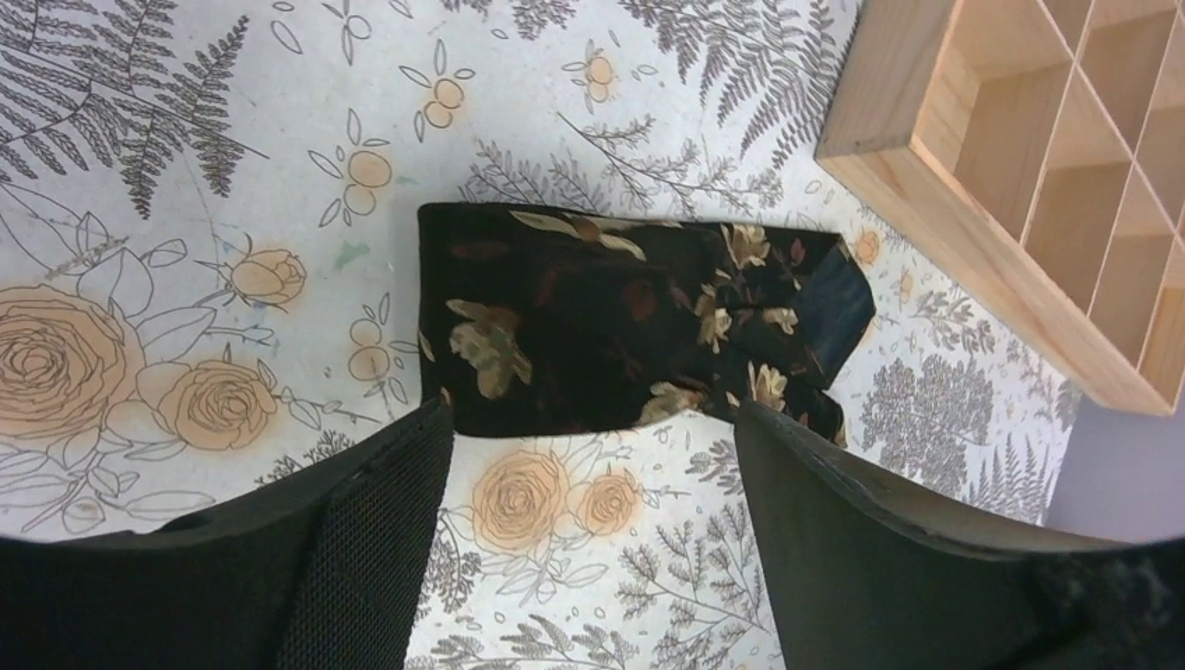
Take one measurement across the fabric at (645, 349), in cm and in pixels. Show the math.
Actual size ≈ 5.8 cm
Edge pixels: (645, 425), (647, 223)
Size in pixels = √((647 - 645)² + (425 - 223)²) = 202 px
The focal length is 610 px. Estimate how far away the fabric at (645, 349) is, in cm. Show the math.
Distance = focal length × actual size / size in pixels = 610 × 5.8 / 202 = 17.5 cm
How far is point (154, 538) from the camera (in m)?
0.07
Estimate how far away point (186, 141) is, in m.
0.16
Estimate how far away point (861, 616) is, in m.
0.08
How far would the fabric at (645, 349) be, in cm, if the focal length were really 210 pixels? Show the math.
Distance = focal length × actual size / size in pixels = 210 × 5.8 / 202 = 6.0 cm
